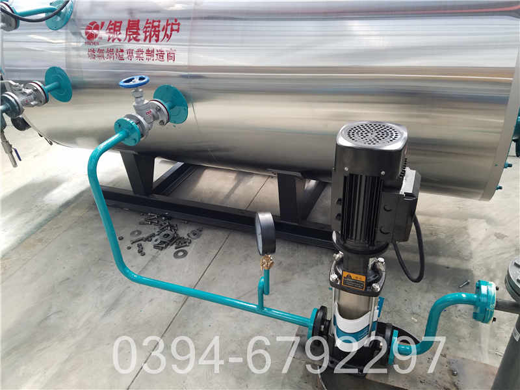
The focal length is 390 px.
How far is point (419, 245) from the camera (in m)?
1.029
